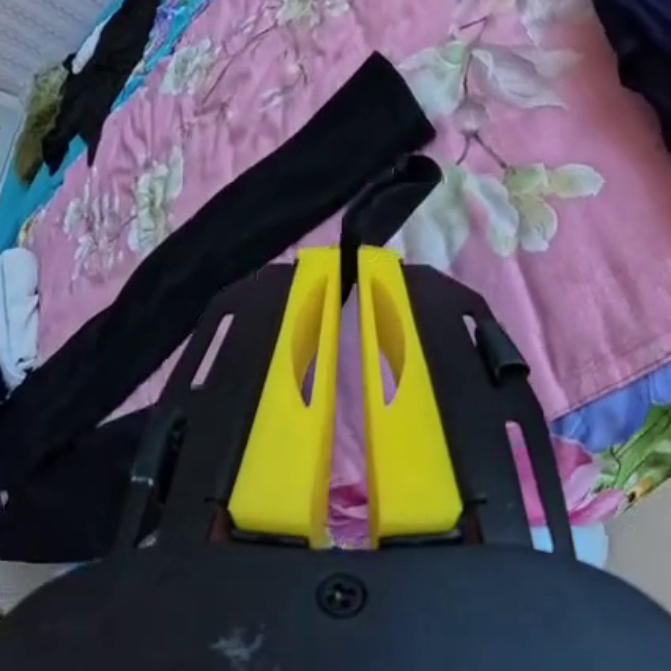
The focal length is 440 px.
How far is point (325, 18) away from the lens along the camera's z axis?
15.71 inches

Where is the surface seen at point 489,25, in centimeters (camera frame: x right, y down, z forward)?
(12.0, -23.2, 27.1)

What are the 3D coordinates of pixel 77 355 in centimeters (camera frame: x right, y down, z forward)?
(-37.1, 4.0, 58.5)

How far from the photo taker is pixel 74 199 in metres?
0.761

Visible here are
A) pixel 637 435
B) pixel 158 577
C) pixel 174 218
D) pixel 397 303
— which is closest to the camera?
pixel 158 577

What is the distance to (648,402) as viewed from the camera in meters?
0.203

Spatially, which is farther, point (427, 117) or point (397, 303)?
point (427, 117)

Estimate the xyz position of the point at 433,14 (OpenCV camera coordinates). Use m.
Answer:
(0.087, -0.276, 0.313)

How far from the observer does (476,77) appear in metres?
0.273

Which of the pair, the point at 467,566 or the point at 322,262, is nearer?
the point at 467,566

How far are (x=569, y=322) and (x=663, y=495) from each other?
21.72 inches

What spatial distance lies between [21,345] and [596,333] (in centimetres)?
89.9

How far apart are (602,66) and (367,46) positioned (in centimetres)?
22.8

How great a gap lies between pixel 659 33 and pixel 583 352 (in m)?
0.176

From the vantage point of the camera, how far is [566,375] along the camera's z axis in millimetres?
224

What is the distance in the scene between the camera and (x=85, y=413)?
530 millimetres

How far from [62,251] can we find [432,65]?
759 millimetres

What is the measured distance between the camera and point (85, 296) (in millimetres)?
642

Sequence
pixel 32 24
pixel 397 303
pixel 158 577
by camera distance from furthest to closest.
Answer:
pixel 32 24 > pixel 397 303 > pixel 158 577

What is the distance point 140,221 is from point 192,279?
0.748ft

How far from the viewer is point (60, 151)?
0.938 m

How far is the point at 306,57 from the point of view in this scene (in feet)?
1.340
